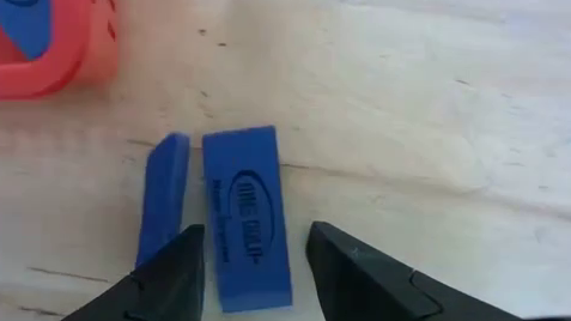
For the fingers to point straight at the flat eraser, how much horizontal and vertical travel is needed? Round it.
Answer: 1 centimeter to the left, then 1 centimeter up
